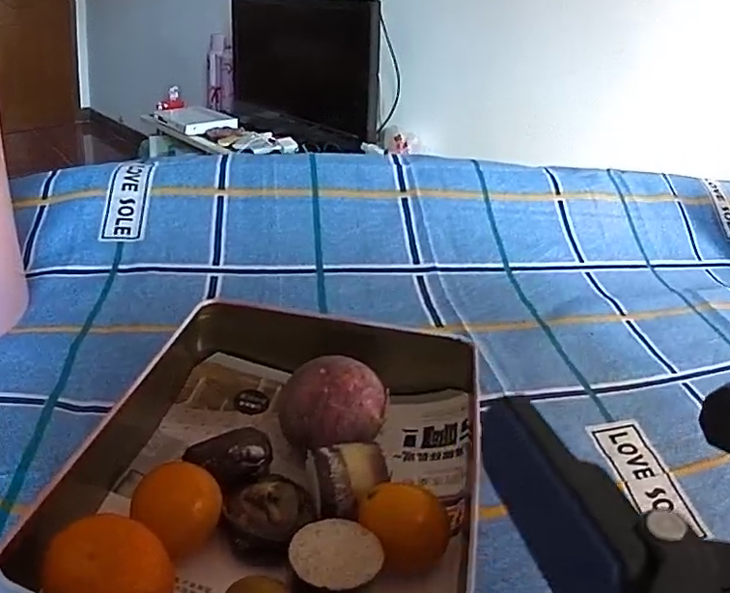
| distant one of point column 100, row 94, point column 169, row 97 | point column 100, row 94 |
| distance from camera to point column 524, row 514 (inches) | 3.9 |
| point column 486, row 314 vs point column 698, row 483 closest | point column 698, row 483 |
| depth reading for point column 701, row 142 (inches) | 46.0 |
